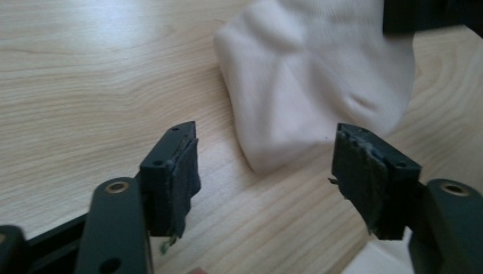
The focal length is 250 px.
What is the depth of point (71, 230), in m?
0.063
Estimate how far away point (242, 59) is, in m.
0.136
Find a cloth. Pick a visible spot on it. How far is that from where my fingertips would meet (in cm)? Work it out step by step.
Where the fingertips would meet: pixel (262, 153), depth ≈ 11.4 cm
Cloth: pixel (316, 71), depth ≈ 12.7 cm
Ahead = object depth − fingertip depth = 12.7 − 11.4 = 1.3 cm
Right of the fingertips ≈ 2.9 cm
Down from the fingertips ≈ -4.1 cm
Distance = √(ahead² + right² + down²) = √(1.3² + 2.9² + (-4.1)²) = 5.2 cm
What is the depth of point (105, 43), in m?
0.148
